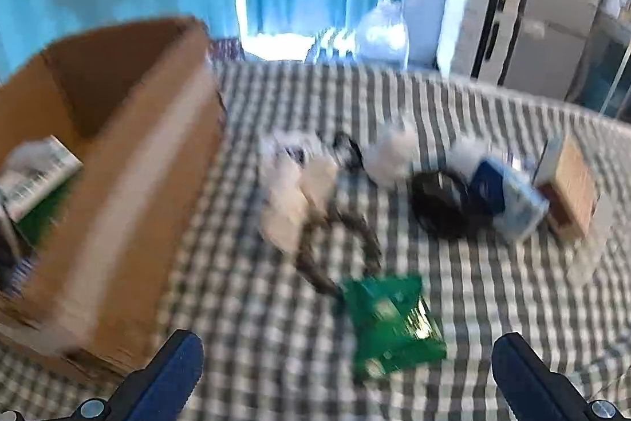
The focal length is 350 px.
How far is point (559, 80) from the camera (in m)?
1.414
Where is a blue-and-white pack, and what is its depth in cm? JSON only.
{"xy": [512, 197], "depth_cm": 26.6}
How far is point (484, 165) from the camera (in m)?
0.283
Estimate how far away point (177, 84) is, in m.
0.215
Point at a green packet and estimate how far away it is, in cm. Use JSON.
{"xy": [392, 326], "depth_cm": 22.6}
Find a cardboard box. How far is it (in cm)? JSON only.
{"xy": [131, 208], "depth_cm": 17.8}
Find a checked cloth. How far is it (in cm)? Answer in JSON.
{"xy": [475, 414], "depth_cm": 20.7}
